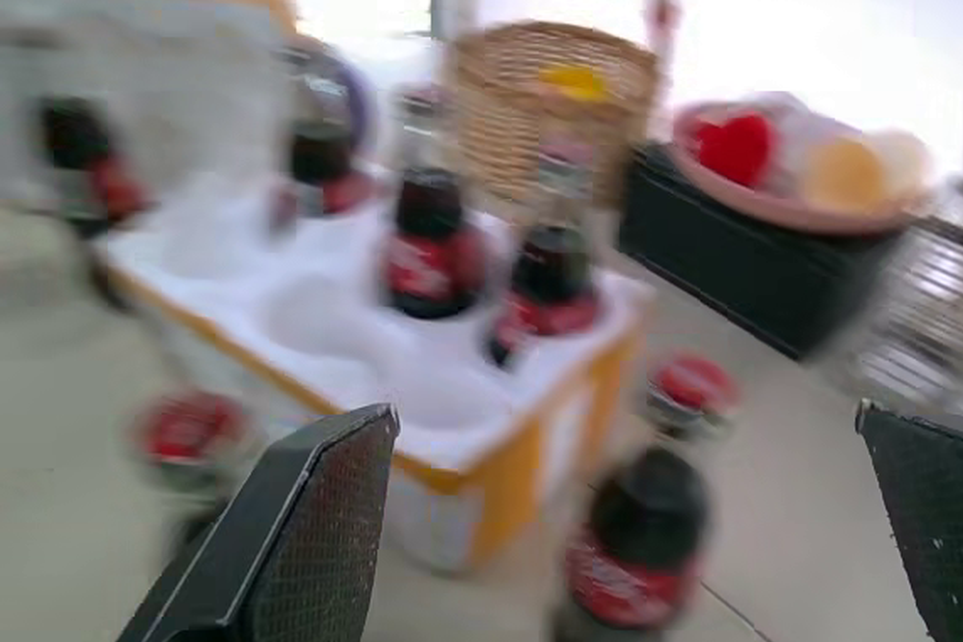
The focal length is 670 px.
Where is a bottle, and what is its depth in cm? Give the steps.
Pixel: (633, 555)
Opposite edges: (593, 502), (701, 555)
Span in pixels = √((701 − 593)² + (555 − 502)²) = 120 px
Real span ≈ 4.4 cm
Depth = focal length × real span ÷ span in pixels = 670 × 4.4 ÷ 120 = 24.6 cm
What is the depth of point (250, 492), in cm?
7.0
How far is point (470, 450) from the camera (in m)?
0.270
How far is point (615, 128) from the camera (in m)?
0.597
